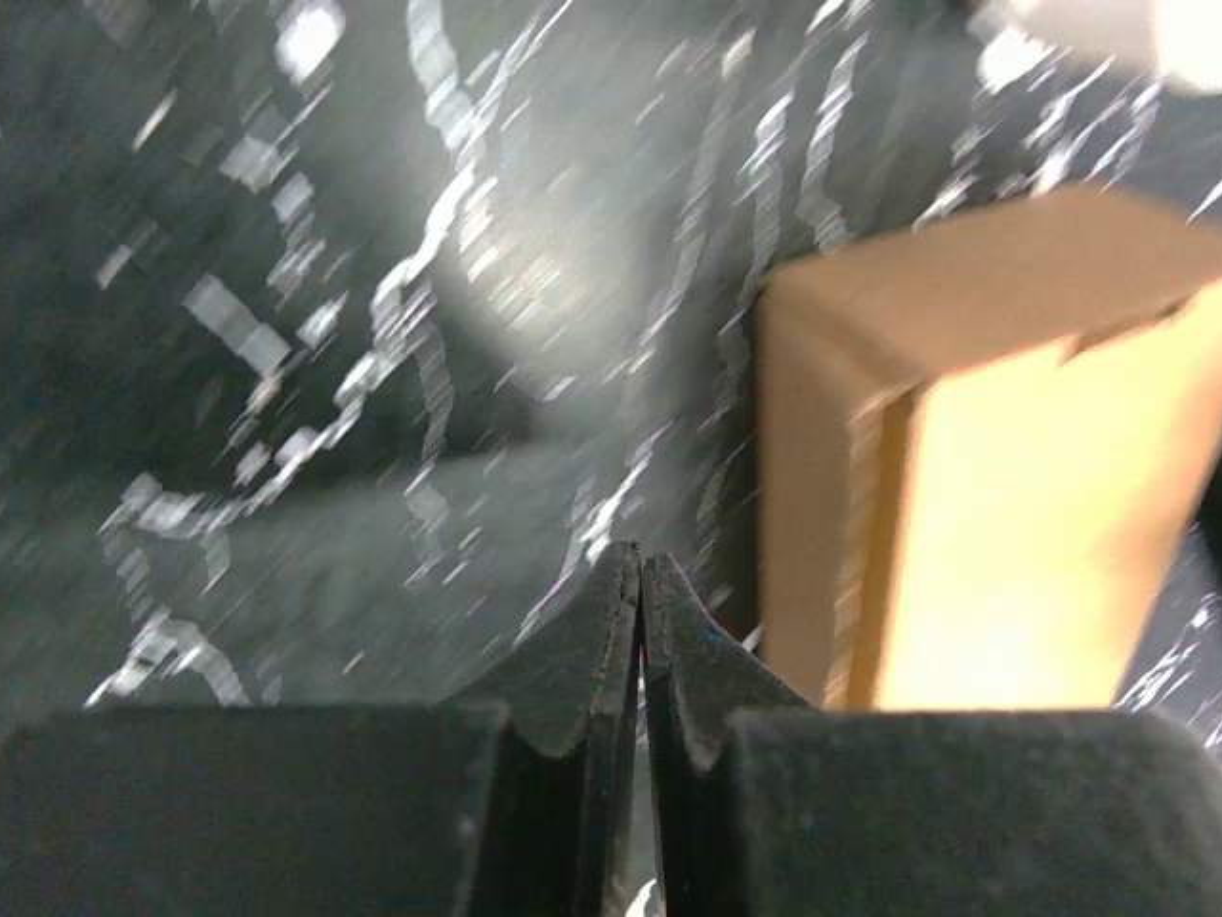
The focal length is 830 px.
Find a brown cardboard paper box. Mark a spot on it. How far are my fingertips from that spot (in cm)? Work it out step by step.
Where the fingertips would meet: pixel (638, 565), depth ≈ 14.9 cm
Brown cardboard paper box: pixel (1012, 348), depth ≈ 14.1 cm
Forward = object depth - fingertip depth = 14.1 - 14.9 = -0.8 cm
Right of the fingertips ≈ 6.4 cm
Down from the fingertips ≈ -3.8 cm
Distance = √(forward² + right² + down²) = √((-0.8)² + 6.4² + (-3.8)²) = 7.5 cm
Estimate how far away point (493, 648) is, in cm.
19.4
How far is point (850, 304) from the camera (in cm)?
15.6
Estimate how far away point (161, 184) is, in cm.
11.6
